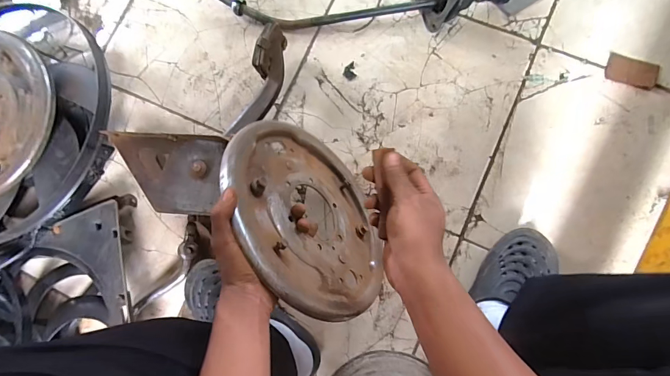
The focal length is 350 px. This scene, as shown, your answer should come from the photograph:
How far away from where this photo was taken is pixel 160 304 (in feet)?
2.105

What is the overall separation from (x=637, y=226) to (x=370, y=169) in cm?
51.8

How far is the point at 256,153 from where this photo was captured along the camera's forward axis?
0.474 m

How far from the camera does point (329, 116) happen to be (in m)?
0.666

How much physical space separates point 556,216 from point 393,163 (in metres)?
0.411

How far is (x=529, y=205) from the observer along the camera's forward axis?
627 mm

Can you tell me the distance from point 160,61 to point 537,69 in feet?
2.359

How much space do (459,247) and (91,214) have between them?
65.8 centimetres

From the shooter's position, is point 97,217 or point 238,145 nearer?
point 238,145

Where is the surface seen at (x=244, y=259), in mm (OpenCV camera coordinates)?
(-98, 77, 382)

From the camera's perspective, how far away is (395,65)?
66.7 cm

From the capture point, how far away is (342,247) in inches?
20.72

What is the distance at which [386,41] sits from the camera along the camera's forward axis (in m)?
0.672

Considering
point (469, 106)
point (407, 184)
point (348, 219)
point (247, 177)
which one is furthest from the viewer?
point (469, 106)

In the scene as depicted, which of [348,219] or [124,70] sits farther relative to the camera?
[124,70]

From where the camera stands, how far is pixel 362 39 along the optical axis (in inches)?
26.61

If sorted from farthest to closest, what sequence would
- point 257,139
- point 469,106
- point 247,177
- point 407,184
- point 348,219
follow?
1. point 469,106
2. point 348,219
3. point 257,139
4. point 247,177
5. point 407,184

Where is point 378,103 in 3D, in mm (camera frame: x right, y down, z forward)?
(80, -160, 663)

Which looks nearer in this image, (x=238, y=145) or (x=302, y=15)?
(x=238, y=145)

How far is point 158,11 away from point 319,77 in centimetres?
35.4

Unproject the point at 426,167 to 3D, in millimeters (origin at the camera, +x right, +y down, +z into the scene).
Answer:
(167, -37, 645)

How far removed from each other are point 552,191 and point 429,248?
1.372ft

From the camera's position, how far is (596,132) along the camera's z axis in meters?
0.629
